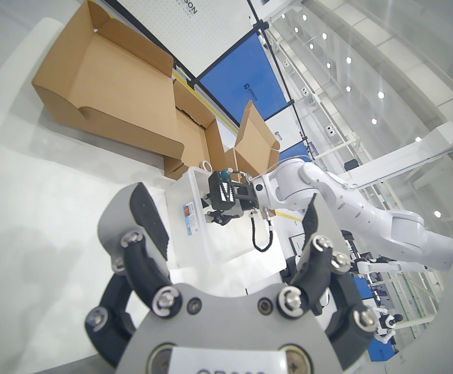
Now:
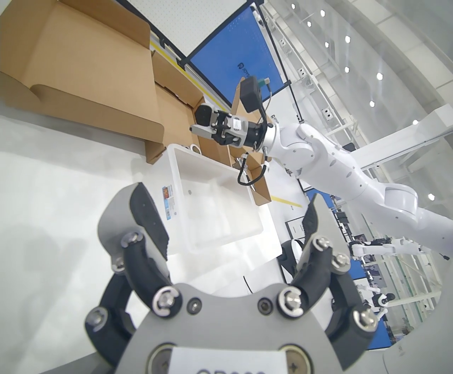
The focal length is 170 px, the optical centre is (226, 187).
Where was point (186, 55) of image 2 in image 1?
[196, 76]
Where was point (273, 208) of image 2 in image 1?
[277, 223]
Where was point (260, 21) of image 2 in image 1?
[265, 45]
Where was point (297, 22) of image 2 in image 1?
[300, 44]
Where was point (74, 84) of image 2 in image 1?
[110, 109]
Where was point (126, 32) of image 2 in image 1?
[152, 62]
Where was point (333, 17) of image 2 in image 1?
[334, 39]
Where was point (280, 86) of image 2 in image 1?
[284, 105]
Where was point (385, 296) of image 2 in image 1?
[392, 317]
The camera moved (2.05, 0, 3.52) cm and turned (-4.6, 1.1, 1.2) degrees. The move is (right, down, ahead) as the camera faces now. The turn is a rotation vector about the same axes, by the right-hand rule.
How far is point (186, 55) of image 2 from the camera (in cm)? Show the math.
Same point in image 1: (196, 76)
Lens distortion: too large to triangulate
Depth: about 199.2 cm
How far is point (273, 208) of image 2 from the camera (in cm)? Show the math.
Same point in image 1: (277, 223)
Lens distortion: small
Corrected for the turn = (277, 223) rotated by (4.6, -1.1, -1.2) degrees = (273, 208)
Shift in x = 273 - 273 = 0 px, too small to triangulate
Depth: about 295.2 cm
